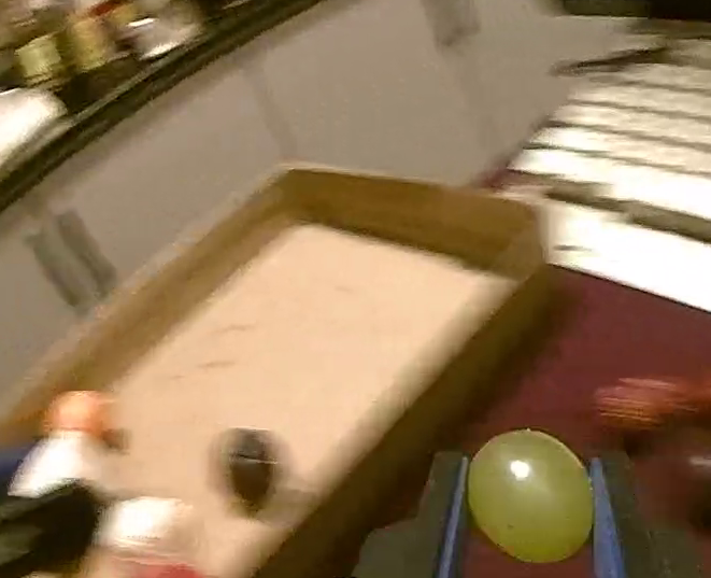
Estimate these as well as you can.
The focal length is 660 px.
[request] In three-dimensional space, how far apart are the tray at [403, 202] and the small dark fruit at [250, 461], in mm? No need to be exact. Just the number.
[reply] 151
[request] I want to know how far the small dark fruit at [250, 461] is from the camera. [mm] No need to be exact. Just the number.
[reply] 235
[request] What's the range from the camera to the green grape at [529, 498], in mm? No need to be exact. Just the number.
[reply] 108
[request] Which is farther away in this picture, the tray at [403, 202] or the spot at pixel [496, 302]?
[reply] tray at [403, 202]
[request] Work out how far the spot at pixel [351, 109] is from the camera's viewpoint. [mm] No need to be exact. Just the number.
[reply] 1091
